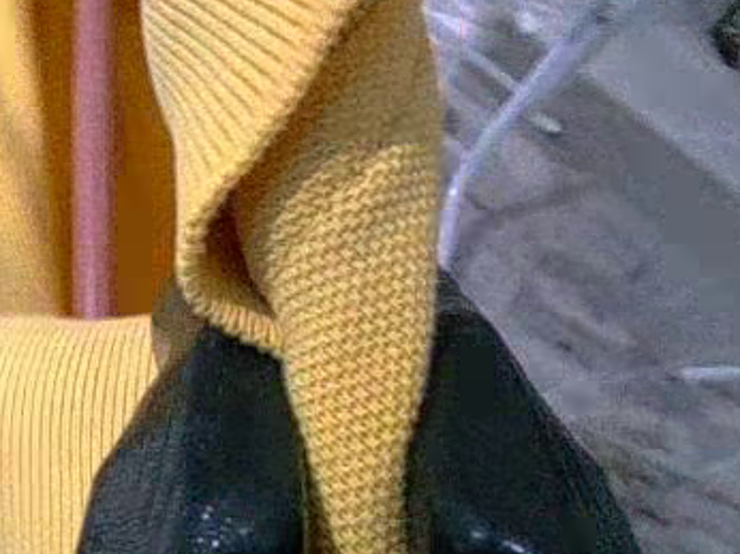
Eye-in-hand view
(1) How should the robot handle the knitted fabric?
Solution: Hold it firmly but gently and move it slowly, so the knit doesn't snag or stretch.
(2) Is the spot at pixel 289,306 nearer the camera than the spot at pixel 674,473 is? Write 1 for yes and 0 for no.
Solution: 1
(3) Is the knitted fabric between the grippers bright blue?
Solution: No, it's yellow.
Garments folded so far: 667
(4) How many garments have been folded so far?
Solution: 667 garments
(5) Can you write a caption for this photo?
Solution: A ribbed and textured knit hangs down between two dark gripper fingers.
